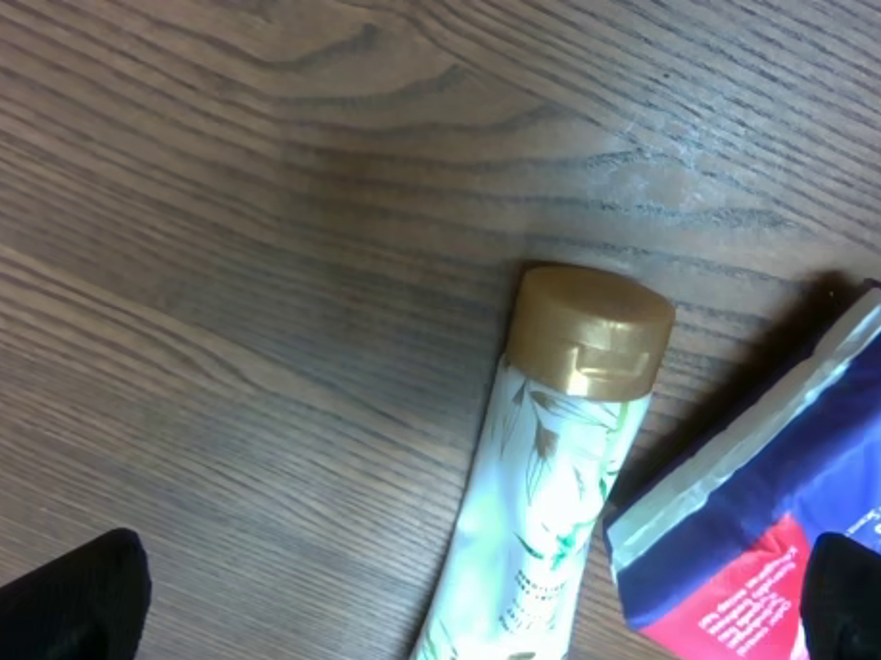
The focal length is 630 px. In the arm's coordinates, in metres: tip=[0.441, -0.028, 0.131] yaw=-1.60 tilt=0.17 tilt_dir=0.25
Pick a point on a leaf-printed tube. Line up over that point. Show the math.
Leaf-printed tube: pixel (590, 323)
Where the gripper would land: (482, 332)
Error right in the image ≈ 0.031 m
Error up in the image ≈ 0.017 m
Image right, in the arm's axes = (cos(yaw), sin(yaw)) = (cos(-1.60), sin(-1.60)) = (-0.029, -1.000)
Image up, in the arm's axes = (-sin(yaw), cos(yaw)) = (1.000, -0.029)
Move = error right × image right + error up × image up = 0.031 × (-0.029, -1.000) + 0.017 × (1.000, -0.029) = (0.016, -0.031) m
New position = tip + move = (0.441, -0.028) + (0.016, -0.031) = (0.457, -0.059) m
Length of the move = √(0.016² + (-0.031)²) = 0.035 m
Lined up before moving (within 0.02 m)? 0.035 ≥ 0.02, so no
